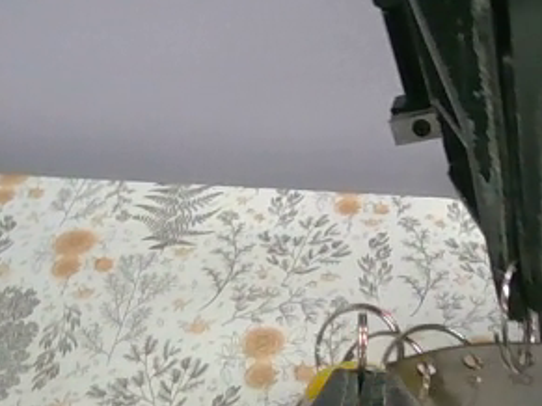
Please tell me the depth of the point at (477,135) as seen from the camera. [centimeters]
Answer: 15.5 centimeters.
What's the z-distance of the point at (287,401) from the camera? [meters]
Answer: 0.614 meters.
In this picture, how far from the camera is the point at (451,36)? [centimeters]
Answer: 16.4 centimeters.
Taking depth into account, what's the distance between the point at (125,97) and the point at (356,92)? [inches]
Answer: 10.8 inches.
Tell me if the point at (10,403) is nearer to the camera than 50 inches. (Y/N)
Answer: Y.
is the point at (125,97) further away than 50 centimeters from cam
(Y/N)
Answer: Y.
